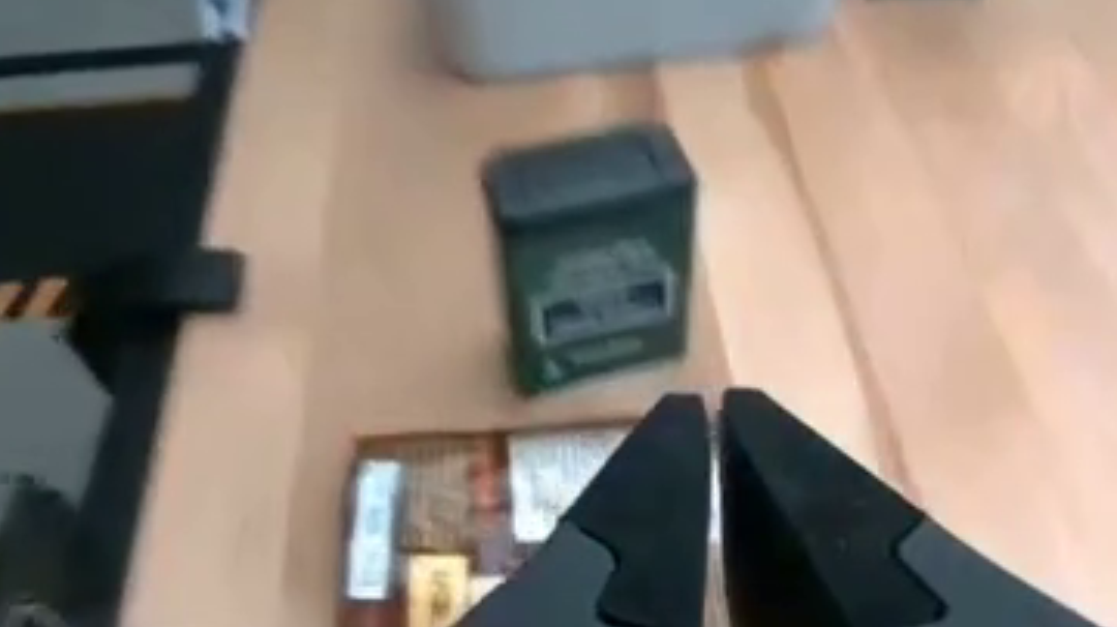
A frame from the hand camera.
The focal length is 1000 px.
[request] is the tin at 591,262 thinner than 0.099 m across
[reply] Yes.
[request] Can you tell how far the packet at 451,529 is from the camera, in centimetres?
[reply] Somewhere near 27.6 cm.
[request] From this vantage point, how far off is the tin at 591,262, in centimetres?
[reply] It's about 28.7 cm away.
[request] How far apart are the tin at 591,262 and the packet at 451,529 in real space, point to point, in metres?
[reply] roughly 0.084 m
